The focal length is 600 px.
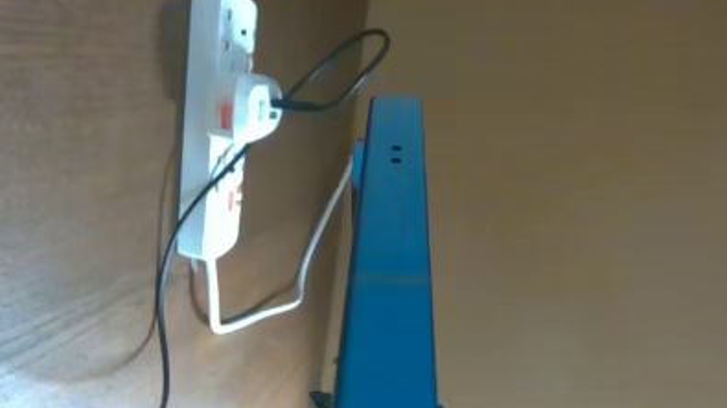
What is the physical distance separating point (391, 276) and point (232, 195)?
0.421 metres

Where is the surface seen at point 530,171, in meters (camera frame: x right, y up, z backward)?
(0.217, 0.041, -0.762)

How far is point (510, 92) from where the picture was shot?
29.88 inches

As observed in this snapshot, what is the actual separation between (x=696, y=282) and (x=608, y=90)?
260 millimetres

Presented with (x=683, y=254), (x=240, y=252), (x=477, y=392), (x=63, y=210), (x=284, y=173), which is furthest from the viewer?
(x=477, y=392)

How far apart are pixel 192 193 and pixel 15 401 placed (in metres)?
0.186

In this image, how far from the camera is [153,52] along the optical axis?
0.415 m

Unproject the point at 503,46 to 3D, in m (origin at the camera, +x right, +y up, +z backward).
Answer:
(0.178, 0.199, -0.756)

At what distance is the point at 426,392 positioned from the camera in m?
0.079

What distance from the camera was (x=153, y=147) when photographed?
1.420ft

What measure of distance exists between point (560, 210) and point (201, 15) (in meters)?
0.505

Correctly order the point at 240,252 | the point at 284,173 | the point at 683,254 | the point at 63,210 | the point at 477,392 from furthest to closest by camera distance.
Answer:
the point at 477,392, the point at 683,254, the point at 284,173, the point at 240,252, the point at 63,210

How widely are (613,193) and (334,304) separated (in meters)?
0.444

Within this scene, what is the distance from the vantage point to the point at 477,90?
77.5cm

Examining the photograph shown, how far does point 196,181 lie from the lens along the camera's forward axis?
0.472 metres

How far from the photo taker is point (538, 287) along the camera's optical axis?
0.780m

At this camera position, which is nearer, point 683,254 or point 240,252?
point 240,252

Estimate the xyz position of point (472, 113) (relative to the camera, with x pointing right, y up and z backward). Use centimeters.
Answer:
(14.3, 11.9, -78.1)

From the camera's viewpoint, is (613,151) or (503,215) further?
(503,215)

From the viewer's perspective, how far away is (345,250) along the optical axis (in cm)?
92.5

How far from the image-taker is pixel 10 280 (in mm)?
335

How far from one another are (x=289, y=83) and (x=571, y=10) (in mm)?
361

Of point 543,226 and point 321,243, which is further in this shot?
point 321,243
